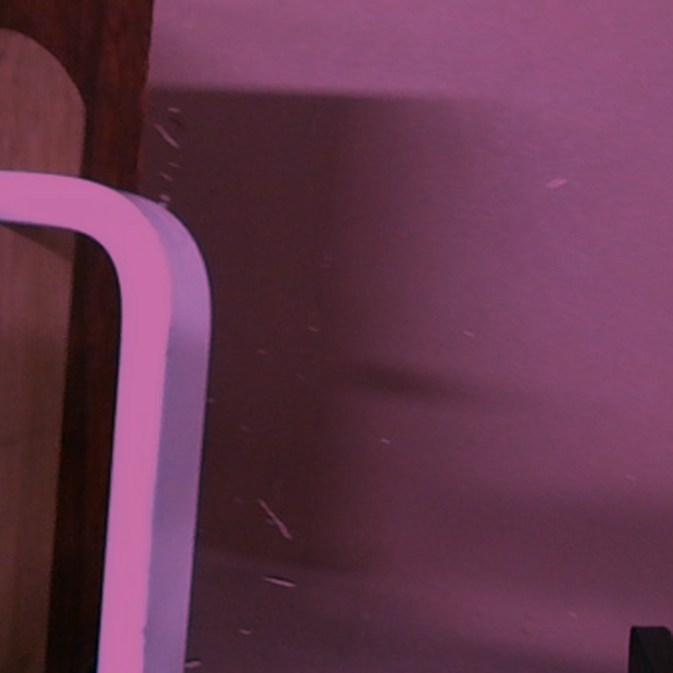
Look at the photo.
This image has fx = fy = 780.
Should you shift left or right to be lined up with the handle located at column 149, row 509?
left
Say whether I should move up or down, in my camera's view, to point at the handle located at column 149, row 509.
up
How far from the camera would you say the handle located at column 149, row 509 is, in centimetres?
10.3 centimeters
